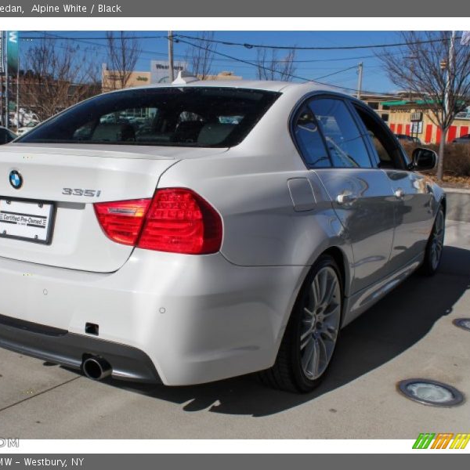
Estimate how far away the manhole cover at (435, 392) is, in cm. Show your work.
Edges: (396, 386), (465, 399)
Real span ~ 40.6 cm
Span in pixels = sqrt((465 - 396)**2 + (399 - 386)**2) = 70 px
Focal length ~ 580 px
Distance = focal length * real span / span in pixels = 580 * 40.6 / 70 = 336.4 cm
